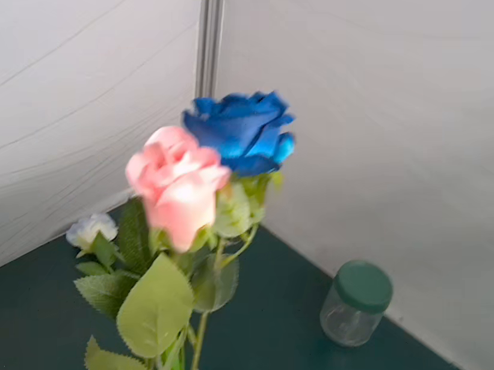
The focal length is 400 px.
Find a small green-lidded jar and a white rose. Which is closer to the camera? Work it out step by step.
Small green-lidded jar: at (357, 300), depth ≈ 59.1 cm
White rose: at (97, 225), depth ≈ 74.1 cm
Compare the depths: 59.1 < 74.1
Closer to the camera: small green-lidded jar
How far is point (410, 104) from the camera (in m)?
0.593
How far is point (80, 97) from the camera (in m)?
0.658
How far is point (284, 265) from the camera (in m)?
0.770
